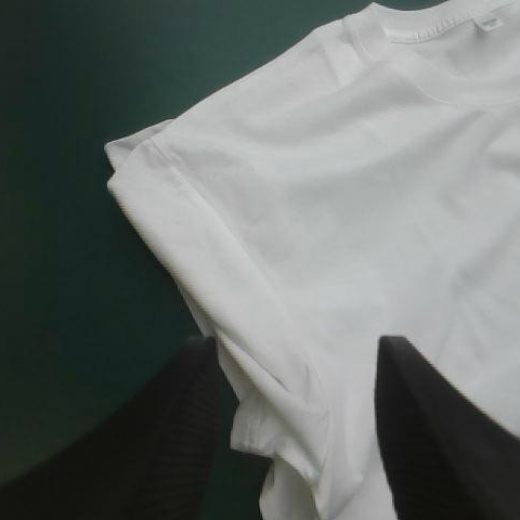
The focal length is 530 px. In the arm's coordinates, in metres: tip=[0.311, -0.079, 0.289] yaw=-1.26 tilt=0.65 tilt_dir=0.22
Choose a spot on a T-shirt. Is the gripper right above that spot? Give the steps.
T-shirt: pixel (410, 228)
Going straight down, the gripper lands at: (280, 383)
Offset right in the picture ≈ 0.086 m
Offset up in the picture ≈ 0.093 m
Picture right, in the arm's axes = (cos(yaw), sin(yaw)) = (cos(-1.26), sin(-1.26)) = (0.306, -0.952)
Picture up, in the arm's axes = (-sin(yaw), cos(yaw)) = (0.952, 0.306)
Move = offset right × picture right + offset up × picture up = 0.086 × (0.306, -0.952) + 0.093 × (0.952, 0.306) = (0.115, -0.053) m
New position = tip + move = (0.311, -0.079) + (0.115, -0.053) = (0.426, -0.132) m
Length of the move = √(0.115² + (-0.053)²) = 0.127 m
Lined up (within 0.02 m)? 0.127 ≥ 0.02, so no
